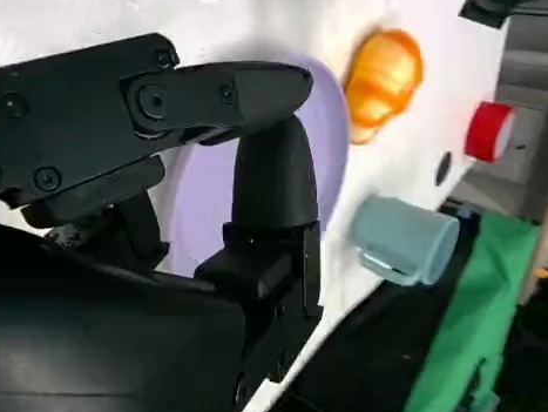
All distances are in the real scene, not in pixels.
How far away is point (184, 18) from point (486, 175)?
2.03m

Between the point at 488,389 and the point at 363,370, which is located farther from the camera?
the point at 488,389

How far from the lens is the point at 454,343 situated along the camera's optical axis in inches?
36.15

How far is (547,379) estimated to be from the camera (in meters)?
1.82

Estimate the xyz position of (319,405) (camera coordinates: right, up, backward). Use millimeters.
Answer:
(83, -364, -837)

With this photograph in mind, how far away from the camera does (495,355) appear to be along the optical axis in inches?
47.24

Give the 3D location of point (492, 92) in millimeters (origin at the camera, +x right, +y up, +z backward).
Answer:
(360, 189, -774)

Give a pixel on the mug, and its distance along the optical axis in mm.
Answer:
(404,238), 485 mm

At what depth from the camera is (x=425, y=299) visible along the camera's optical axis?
0.98 meters

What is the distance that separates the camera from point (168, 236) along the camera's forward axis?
261 mm

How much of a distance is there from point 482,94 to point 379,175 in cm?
32.6

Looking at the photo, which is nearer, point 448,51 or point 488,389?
point 448,51

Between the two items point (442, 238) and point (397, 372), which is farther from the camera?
point (397, 372)

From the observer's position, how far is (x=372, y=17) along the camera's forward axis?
404mm

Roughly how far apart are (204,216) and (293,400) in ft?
2.08

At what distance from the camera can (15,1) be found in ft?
0.60

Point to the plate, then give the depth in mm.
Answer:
[210,186], 304 mm

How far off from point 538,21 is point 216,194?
7.068 feet

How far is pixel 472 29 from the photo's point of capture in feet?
1.99
